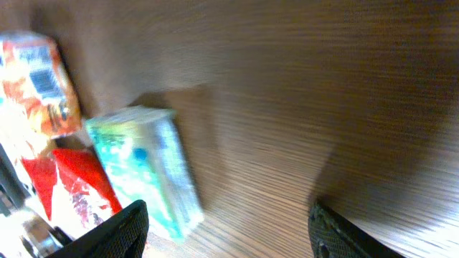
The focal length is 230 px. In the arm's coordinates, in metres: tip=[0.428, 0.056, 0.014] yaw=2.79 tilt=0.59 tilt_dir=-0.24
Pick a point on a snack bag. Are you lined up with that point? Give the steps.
Snack bag: pixel (36, 85)
Spot straight below the gripper: (254, 181)
Gap right in the picture ≈ -0.163 m
Gap up in the picture ≈ 0.024 m
Picture right, in the arm's axes = (cos(yaw), sin(yaw)) = (cos(2.79), sin(2.79)) = (-0.939, 0.344)
Picture up, in the arm's axes = (-sin(yaw), cos(yaw)) = (-0.344, -0.939)
Move = gap right × picture right + gap up × picture up = -0.163 × (-0.939, 0.344) + 0.024 × (-0.344, -0.939) = (0.145, -0.079) m
Target = tip + move = (0.428, 0.056) + (0.145, -0.079) = (0.573, -0.023) m
Length of the move = √(0.145² + (-0.079)²) = 0.165 m
Lined up (within 0.02 m)? 0.165 ≥ 0.02, so no
